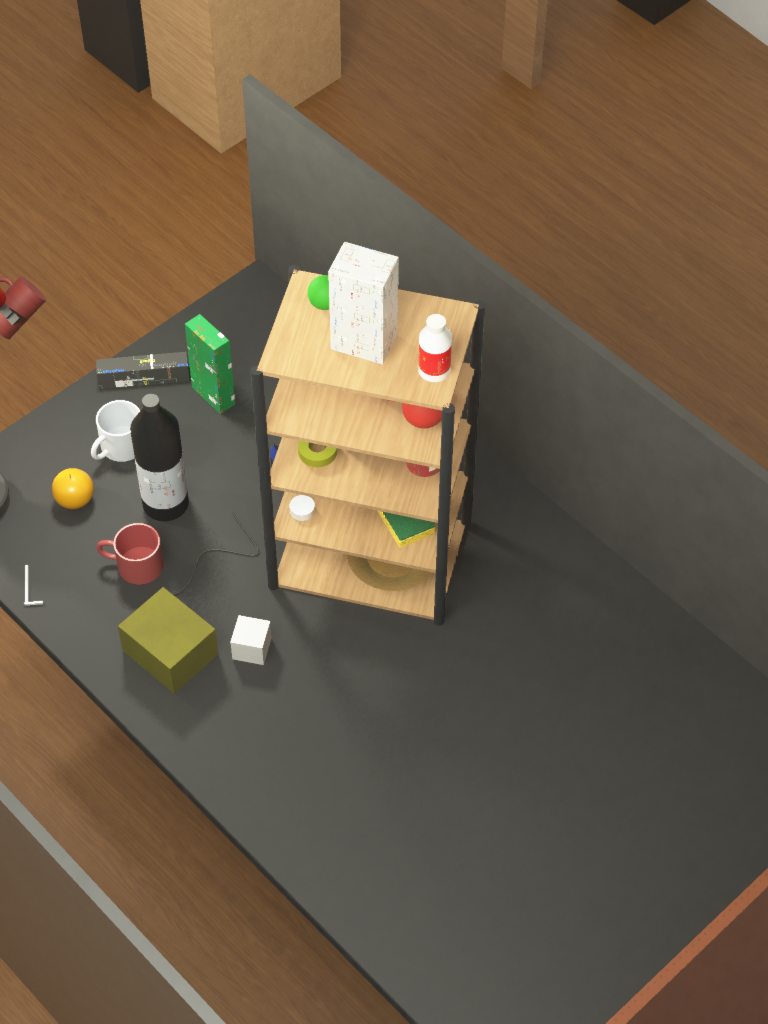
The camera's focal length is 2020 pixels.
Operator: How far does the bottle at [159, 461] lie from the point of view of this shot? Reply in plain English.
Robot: The bottle at [159, 461] lies at roughly 12.0 ft from the camera.
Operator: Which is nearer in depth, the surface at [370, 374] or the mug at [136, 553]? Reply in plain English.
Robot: Of the surface at [370, 374] and the mug at [136, 553], the camera is closer to the surface at [370, 374].
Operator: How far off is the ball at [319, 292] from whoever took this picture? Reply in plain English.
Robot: The camera depth at the ball at [319, 292] is 10.7 ft.
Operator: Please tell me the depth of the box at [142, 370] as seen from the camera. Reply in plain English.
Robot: Seen from the camera, the box at [142, 370] lies at a depth of 13.0 ft.
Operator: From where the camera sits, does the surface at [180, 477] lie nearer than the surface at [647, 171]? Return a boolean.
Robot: true
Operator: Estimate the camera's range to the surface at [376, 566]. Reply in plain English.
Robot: In camera coordinates, the surface at [376, 566] has a depth of 12.3 ft.
